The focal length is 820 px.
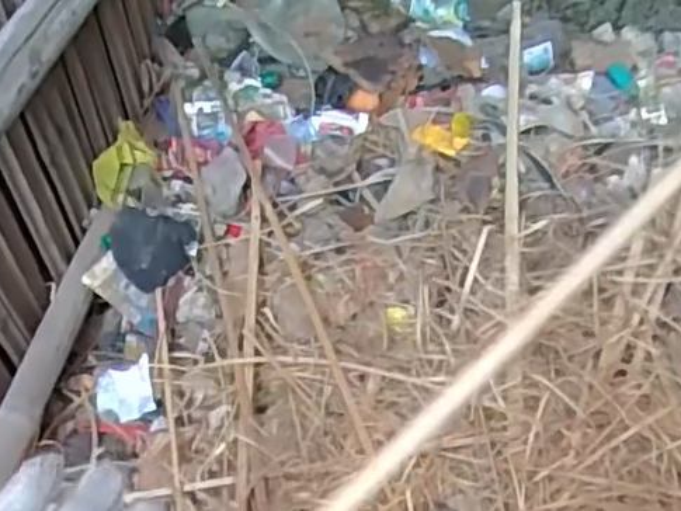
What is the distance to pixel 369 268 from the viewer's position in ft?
3.466

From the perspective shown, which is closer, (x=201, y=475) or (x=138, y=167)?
(x=201, y=475)

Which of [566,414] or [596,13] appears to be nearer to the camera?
[566,414]

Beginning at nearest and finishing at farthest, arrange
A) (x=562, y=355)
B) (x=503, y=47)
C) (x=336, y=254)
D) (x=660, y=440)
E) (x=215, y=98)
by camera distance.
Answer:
(x=660, y=440) → (x=562, y=355) → (x=336, y=254) → (x=215, y=98) → (x=503, y=47)

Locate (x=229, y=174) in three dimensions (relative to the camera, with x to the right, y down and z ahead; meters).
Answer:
(-0.153, -0.111, 1.136)

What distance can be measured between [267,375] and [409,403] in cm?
16.7

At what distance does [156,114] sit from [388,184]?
390 millimetres

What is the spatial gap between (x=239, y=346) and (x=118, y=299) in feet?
0.555

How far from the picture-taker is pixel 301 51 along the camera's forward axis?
1.297 m

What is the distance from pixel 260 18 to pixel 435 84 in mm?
305

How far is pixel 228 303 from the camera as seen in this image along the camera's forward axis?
101.5 cm

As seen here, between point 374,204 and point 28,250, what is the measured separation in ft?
1.478

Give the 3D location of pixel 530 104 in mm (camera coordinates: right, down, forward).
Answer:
(295, -235, 1276)

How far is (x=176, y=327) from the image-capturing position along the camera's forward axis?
1.049 metres

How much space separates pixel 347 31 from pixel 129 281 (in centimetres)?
60.2

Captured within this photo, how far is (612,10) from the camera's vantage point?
1.401 metres

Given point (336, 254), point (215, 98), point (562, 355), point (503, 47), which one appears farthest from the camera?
point (503, 47)

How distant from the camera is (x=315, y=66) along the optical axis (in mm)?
1317

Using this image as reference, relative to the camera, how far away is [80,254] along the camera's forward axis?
1.052 m

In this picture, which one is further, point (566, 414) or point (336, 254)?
point (336, 254)

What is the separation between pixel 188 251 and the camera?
1.091m

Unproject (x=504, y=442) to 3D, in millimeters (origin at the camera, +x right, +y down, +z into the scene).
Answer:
(178, 203, 889)

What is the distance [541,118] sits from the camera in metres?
1.258
